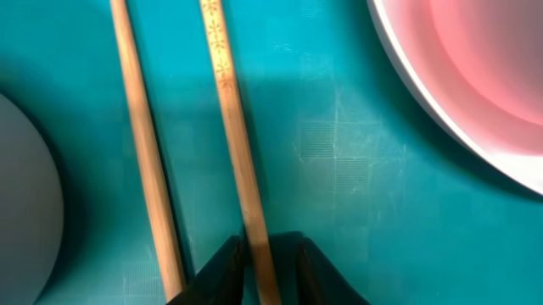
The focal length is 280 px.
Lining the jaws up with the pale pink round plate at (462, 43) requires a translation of 6.8 centimeters right and 6.6 centimeters up.
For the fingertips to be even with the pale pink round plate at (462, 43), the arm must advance 3.1 centimeters.
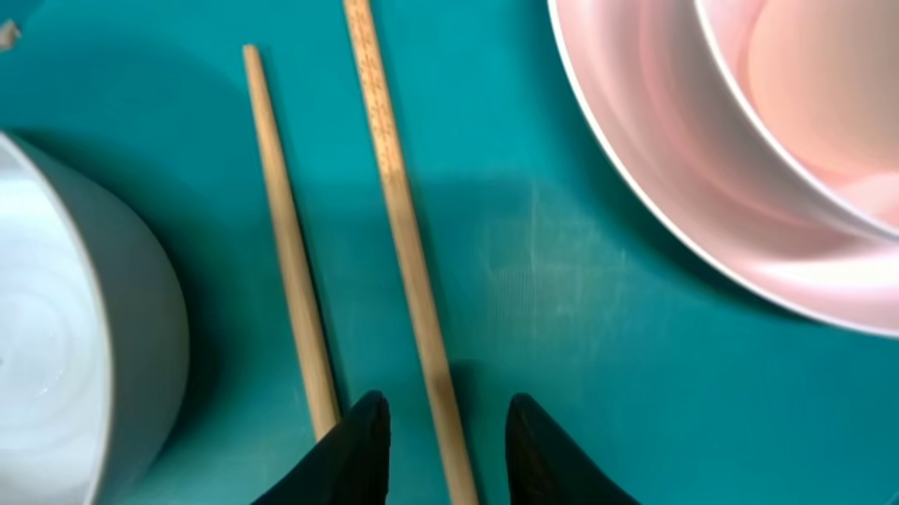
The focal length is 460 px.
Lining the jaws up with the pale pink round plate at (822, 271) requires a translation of 9.9 centimeters right and 1.7 centimeters up.
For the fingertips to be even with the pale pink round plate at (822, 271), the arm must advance 3.4 centimeters.
